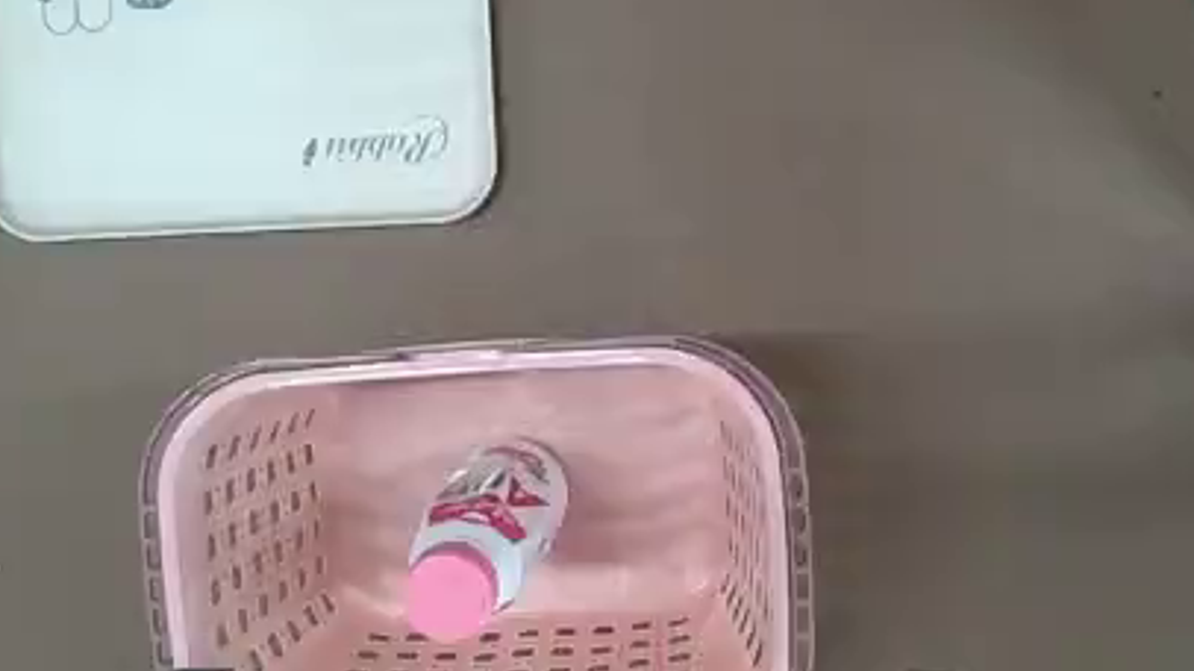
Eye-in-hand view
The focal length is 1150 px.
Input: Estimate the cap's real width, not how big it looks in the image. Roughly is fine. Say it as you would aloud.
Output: Four centimetres.
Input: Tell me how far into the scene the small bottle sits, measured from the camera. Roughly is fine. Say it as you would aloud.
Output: Fifty-two centimetres.
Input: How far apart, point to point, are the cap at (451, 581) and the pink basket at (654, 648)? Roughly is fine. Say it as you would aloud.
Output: Nineteen centimetres.
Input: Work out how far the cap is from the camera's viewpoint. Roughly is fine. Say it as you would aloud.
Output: Forty-eight centimetres.
